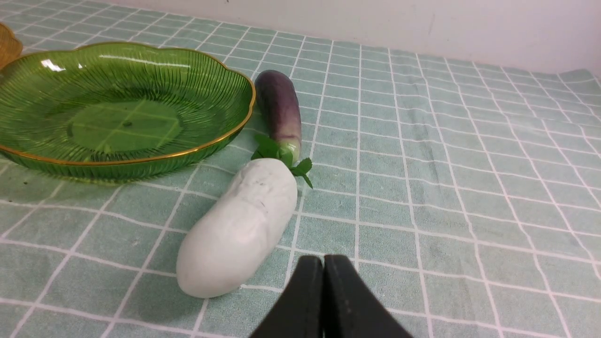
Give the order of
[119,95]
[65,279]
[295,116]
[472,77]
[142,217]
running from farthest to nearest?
[472,77]
[119,95]
[295,116]
[142,217]
[65,279]

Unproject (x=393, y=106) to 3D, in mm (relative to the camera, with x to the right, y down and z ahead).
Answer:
(106, -89, 540)

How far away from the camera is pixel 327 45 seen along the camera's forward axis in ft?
2.312

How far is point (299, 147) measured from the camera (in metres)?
0.385

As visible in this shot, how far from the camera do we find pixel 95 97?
0.453m

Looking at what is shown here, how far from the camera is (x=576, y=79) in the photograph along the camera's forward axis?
2.279 feet

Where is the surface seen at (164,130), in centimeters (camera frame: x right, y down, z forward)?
(-14.4, -4.6, 42.4)

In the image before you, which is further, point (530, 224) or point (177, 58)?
point (177, 58)

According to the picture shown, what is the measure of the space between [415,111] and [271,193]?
0.315 meters

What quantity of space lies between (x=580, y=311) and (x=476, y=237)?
3.37 inches

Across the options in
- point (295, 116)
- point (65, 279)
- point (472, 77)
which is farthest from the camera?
point (472, 77)

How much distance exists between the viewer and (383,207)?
14.48 inches

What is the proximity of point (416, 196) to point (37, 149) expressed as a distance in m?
0.331

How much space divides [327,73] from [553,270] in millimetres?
387

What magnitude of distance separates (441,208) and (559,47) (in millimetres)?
487

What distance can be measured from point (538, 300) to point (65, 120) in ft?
1.435

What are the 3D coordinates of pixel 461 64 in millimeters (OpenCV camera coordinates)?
(249, -185, 703)

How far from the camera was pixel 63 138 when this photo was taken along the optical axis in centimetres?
39.0

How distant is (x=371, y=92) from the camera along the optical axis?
56.9 cm

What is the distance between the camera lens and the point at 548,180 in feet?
1.436

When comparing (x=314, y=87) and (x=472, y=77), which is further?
(x=472, y=77)

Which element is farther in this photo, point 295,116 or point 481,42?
point 481,42

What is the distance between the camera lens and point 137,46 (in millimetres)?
482
